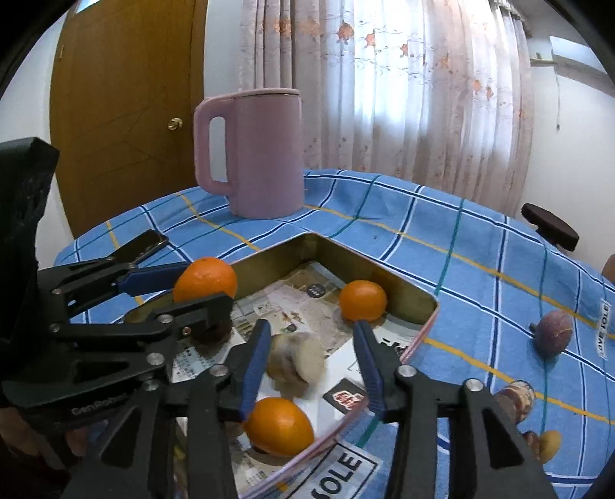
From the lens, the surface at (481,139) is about 112.7 cm away.
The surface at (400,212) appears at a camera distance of 33.9 cm.
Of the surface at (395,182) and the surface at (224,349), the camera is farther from the surface at (395,182).
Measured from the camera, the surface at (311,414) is 13.1 cm away.
